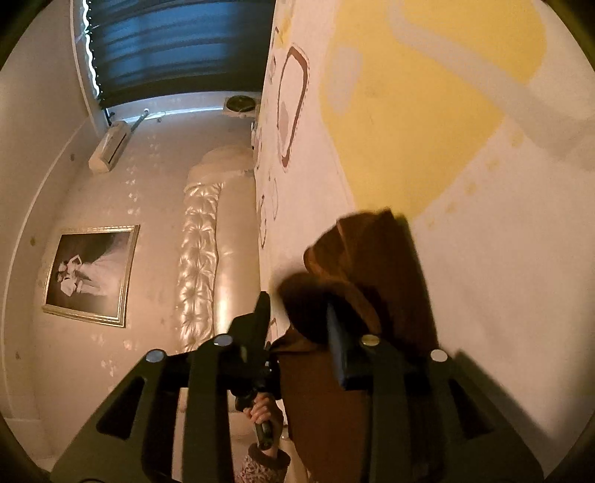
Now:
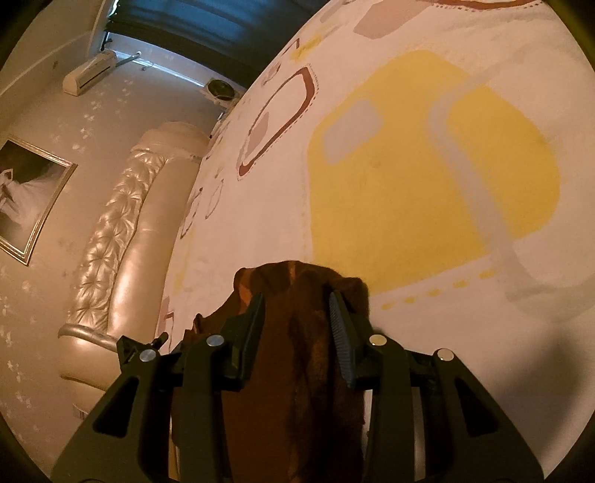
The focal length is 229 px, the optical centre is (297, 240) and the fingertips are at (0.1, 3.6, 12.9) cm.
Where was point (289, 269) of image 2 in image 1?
[338, 230]
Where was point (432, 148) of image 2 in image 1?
[408, 50]
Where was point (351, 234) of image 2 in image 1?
[377, 168]
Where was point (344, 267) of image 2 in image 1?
[380, 203]
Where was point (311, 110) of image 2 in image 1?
[311, 80]
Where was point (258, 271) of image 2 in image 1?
[318, 244]
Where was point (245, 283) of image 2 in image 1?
[312, 260]
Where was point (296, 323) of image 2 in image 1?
[354, 279]
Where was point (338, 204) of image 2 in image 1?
[358, 147]
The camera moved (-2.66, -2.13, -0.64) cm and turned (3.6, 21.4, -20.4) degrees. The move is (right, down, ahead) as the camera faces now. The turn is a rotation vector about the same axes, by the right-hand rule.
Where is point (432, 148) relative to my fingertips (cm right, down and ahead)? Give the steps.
Match in image 1: (408, 50)
Lens distortion: too large to triangulate
Estimated depth ≈ 11.7 cm
Right of the camera ≈ 8.5 cm
Down from the camera ≈ -5.8 cm
Offset = (right, down, depth) - fingertips = (8.5, -5.8, 11.7) - (0.1, 3.6, 12.9) = (8.4, -9.4, -1.2) cm
Between the fingers? no
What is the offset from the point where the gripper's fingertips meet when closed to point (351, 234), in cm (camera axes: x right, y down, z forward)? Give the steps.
Match in image 1: (377, 168)
Lens distortion: too large to triangulate
Estimated depth ≈ 15.4 cm
Right of the camera = (x - centre x) · depth / focal length = (351 - 297) · 15.4 / 229 = 3.6 cm
Down from the camera = (y - centre y) · depth / focal length = (234 - 240) · 15.4 / 229 = -0.4 cm
Offset = (right, down, depth) - fingertips = (3.6, -0.4, 15.4) - (0.1, 3.6, 12.9) = (3.5, -4.0, 2.5) cm
Between the fingers? no
